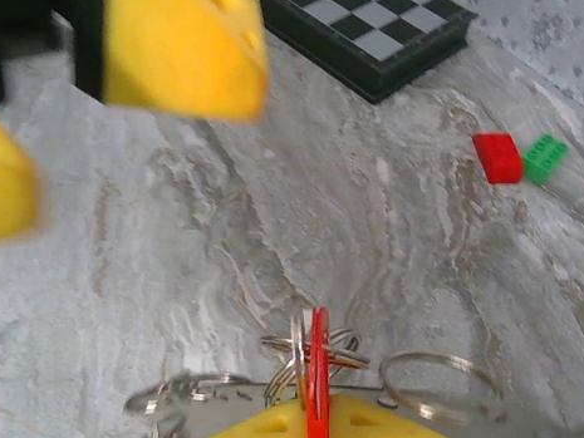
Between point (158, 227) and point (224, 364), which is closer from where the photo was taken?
point (224, 364)

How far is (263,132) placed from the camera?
510mm

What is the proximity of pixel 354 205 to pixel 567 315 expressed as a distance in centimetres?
20.6

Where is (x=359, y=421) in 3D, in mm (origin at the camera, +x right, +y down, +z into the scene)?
(11, 34, 80)

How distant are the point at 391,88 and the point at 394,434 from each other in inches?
20.20

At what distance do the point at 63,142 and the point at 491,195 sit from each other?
1.385 feet

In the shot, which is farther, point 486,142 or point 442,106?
point 442,106

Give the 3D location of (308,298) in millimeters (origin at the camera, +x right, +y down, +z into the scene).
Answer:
(14, 65, 401)

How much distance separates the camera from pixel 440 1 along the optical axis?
599mm

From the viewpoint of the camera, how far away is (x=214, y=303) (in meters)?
0.39

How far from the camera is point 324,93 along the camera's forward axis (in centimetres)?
55.1

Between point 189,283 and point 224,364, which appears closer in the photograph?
point 224,364

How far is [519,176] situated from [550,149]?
1.87 inches

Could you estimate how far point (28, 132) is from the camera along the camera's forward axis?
494 mm

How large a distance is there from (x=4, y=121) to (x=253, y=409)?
1.255 feet

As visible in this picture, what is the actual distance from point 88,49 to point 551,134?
514mm

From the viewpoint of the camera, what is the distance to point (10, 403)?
1.124 ft

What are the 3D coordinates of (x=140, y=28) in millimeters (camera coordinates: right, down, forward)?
(-43, -54, 141)

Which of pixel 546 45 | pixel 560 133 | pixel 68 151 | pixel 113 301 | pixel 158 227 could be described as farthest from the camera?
pixel 546 45

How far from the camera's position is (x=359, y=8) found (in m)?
0.58

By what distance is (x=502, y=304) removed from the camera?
1.324 ft

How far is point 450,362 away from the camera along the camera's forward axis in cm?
37.3

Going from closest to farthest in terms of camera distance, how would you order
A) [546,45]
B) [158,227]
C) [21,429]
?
[21,429] → [158,227] → [546,45]
